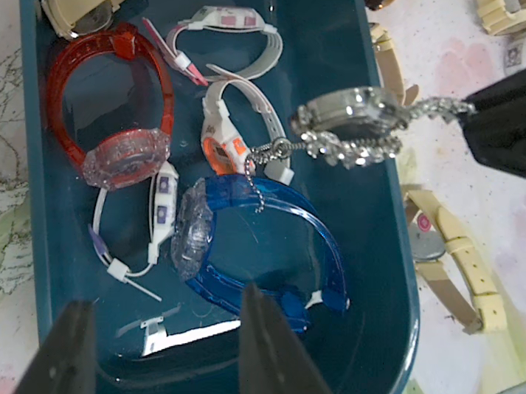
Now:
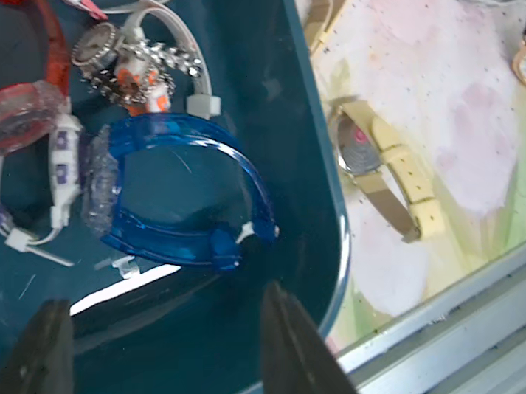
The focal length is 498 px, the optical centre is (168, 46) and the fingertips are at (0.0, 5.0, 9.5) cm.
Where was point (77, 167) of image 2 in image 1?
[174, 211]
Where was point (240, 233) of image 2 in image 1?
[310, 299]
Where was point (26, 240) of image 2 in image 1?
[125, 270]
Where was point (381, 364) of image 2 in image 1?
out of view
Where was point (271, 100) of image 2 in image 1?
[345, 177]
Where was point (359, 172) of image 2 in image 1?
[422, 258]
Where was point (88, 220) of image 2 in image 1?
[178, 263]
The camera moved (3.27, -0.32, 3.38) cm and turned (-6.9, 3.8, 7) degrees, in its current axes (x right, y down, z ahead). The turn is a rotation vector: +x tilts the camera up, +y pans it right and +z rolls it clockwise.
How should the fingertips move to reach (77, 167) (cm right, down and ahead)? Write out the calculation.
Match in image 1: (174, 211)
Lens distortion: small
Without the rotation = (174, 211) rotated by (6.9, -3.8, -7) degrees = (157, 147)
Disparity in x = 157 - 77 = 80 px
Pixels from centre = 157 - 168 = -11 px
Depth = (focal length * move right - pixels from centre * move ahead) / disparity = (498 * 3.27 - (-11) * 3.38) / 80 = (1628.46 - (-37.18)) / 80 = 1665.64 / 80 = 20.8 cm
Right of the camera: about -3.8 cm
Down from the camera: about 4.7 cm
From the fingertips = (right, down, depth) - fingertips = (-3.8, 4.7, 20.8) - (0.0, 5.0, 9.5) = (-3.8, -0.3, 11.3) cm
Is that point where the fingertips would close? no
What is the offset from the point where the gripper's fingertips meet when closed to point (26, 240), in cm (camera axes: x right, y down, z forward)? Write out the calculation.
Match in image 1: (125, 270)
Lens distortion: small
Without the rotation = (125, 270) rotated by (6.9, -3.8, -7) degrees = (117, 208)
Disparity in x = 117 - 26 = 91 px
Pixels from centre = 117 - 168 = -51 px
Depth = (focal length * move right - pixels from centre * move ahead) / disparity = (498 * 3.27 - (-51) * 3.38) / 91 = (1628.46 - (-172.38)) / 91 = 1800.84 / 91 = 19.8 cm
Right of the camera: about -5.6 cm
Down from the camera: about 7.2 cm
From the fingertips = (right, down, depth) - fingertips = (-5.6, 7.2, 19.8) - (0.0, 5.0, 9.5) = (-5.6, 2.2, 10.3) cm
Is that point where the fingertips would close? no
